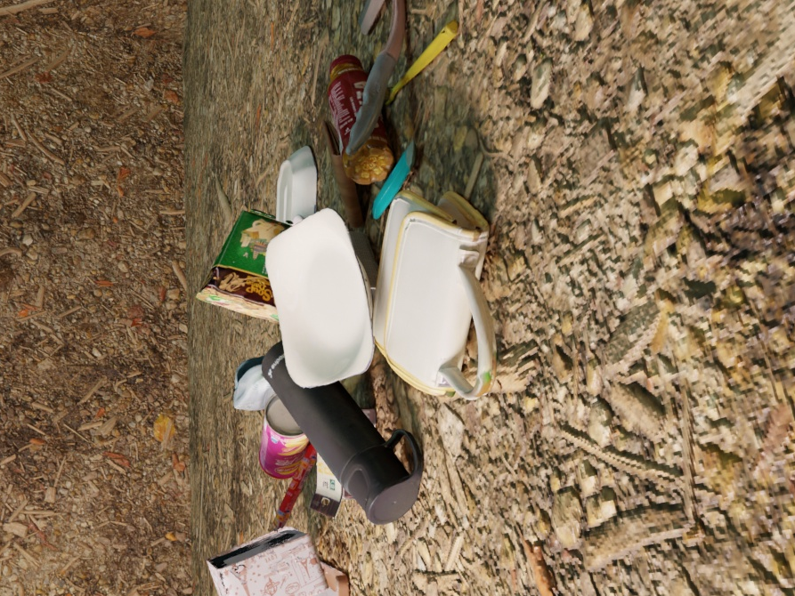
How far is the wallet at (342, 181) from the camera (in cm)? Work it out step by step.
Opposite edges: (328, 121), (357, 229)
Real size parallel to the image plane ≈ 13.8 cm
Size in pixels = sqrt((357 - 328)^2 + (229 - 121)^2) = 112 px
Focal length ≈ 820 px
Distance from the camera = focal length * real size / size in pixels = 820 * 13.8 / 112 = 101.0 cm
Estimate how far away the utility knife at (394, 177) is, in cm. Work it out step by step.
Opposite edges: (415, 150), (372, 217)
Real size parallel to the image plane ≈ 8.6 cm
Size in pixels = sqrt((415 - 372)^2 + (217 - 150)^2) = 80 px
Distance from the camera = focal length * real size / size in pixels = 820 * 8.6 / 80 = 88.2 cm
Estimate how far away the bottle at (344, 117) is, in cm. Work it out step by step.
Opposite edges: (339, 56), (377, 183)
Real size parallel to the image plane ≈ 15.2 cm
Size in pixels = sqrt((377 - 339)^2 + (183 - 56)^2) = 133 px
Distance from the camera = focal length * real size / size in pixels = 820 * 15.2 / 133 = 93.7 cm
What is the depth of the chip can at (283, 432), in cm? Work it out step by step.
Opposite edges: (276, 395), (267, 475)
Real size parallel to the image plane ≈ 11.5 cm
Size in pixels = sqrt((276 - 267)^2 + (475 - 395)^2) = 81 px
Distance from the camera = focal length * real size / size in pixels = 820 * 11.5 / 81 = 116.4 cm
